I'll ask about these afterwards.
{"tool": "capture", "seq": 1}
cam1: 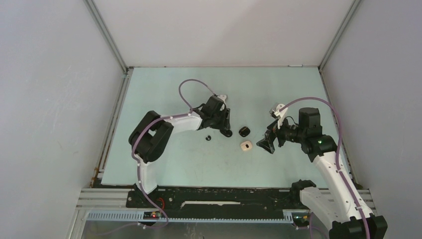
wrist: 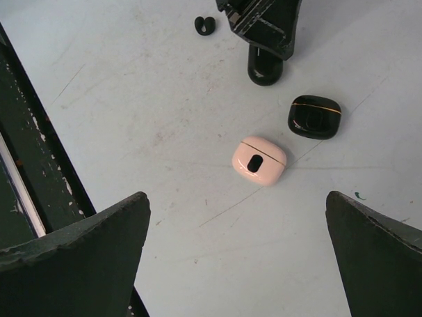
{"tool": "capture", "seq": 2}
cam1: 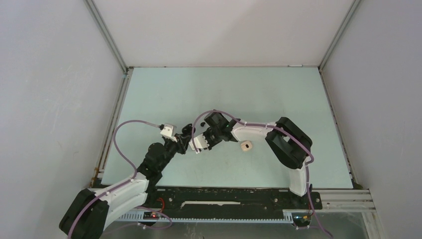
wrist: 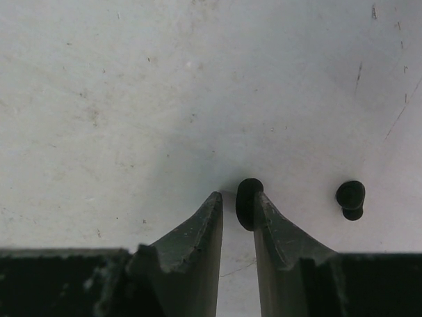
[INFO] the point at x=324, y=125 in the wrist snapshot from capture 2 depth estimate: 6.4 inches
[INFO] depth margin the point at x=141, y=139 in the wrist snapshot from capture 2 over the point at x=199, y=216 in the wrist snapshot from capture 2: 0.8 inches
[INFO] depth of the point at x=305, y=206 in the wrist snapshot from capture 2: 7.1 inches
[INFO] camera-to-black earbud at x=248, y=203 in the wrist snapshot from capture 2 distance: 6.1 inches
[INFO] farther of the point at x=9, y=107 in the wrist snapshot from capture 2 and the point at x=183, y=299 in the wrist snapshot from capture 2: the point at x=9, y=107 in the wrist snapshot from capture 2
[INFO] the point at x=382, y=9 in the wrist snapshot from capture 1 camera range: 13.0 inches
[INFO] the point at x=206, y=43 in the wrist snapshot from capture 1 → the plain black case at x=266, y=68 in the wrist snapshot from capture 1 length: 3.6 inches
